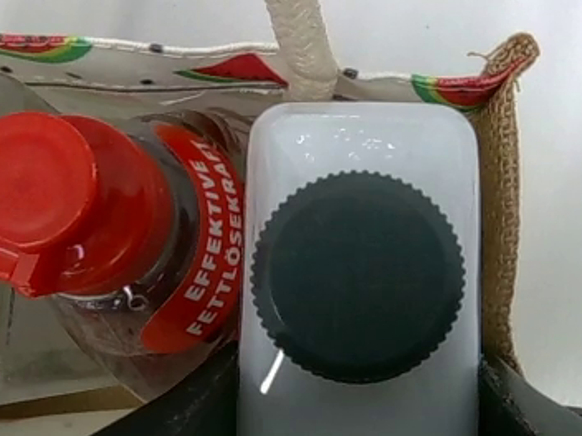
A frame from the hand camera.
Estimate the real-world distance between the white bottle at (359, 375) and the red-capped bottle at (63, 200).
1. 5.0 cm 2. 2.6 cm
1.
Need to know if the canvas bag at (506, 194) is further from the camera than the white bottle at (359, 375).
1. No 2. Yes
2.
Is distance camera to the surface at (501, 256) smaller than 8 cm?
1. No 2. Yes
1.
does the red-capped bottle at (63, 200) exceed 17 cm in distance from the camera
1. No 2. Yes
1.
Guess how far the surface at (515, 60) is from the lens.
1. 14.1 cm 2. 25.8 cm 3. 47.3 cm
1.
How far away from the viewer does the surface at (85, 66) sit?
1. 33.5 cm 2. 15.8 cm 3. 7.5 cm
2.
